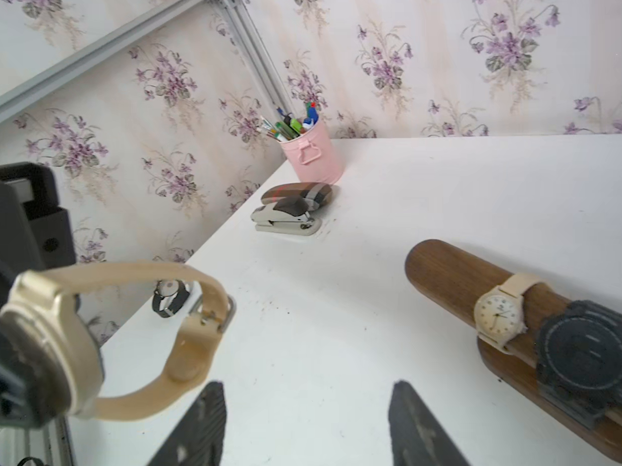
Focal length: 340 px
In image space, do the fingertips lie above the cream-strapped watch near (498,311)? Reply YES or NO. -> NO
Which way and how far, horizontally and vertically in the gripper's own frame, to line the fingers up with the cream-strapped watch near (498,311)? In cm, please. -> right by 14.1, then down by 8.5
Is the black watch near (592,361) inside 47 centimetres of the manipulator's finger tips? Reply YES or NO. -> YES
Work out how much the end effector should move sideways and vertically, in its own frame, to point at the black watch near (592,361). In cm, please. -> right by 16.9, then down by 7.6
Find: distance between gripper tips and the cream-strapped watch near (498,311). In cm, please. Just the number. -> 20.9
